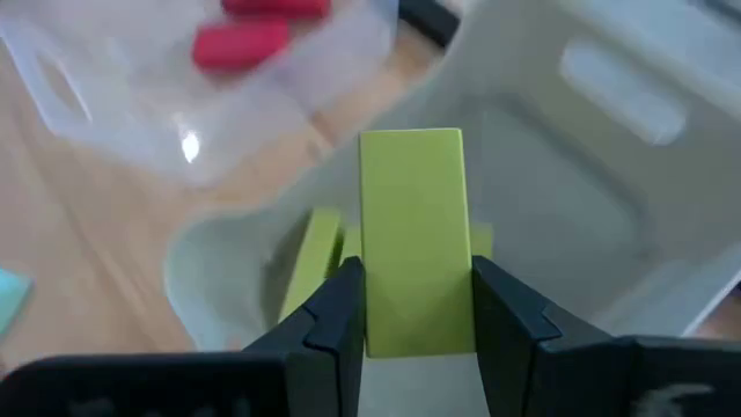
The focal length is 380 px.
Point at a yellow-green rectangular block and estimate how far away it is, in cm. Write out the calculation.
Location: (415, 243)
Edges: (410, 131), (421, 355)
Apparent size = √((421 - 410)² + (355 - 131)²) = 224 px
Actual size ≈ 6.0 cm
Distance = focal length × actual size / apparent size = 380 × 6.0 / 224 = 10.2 cm
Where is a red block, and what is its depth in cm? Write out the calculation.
Location: (233, 45)
Edges: (193, 50), (288, 41)
Apparent size = √((288 - 193)² + (50 - 41)²) = 95 px
Actual size ≈ 6.5 cm
Distance = focal length × actual size / apparent size = 380 × 6.5 / 95 = 26.0 cm
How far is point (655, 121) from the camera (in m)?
0.160
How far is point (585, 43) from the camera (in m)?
0.162
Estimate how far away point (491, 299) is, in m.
0.080
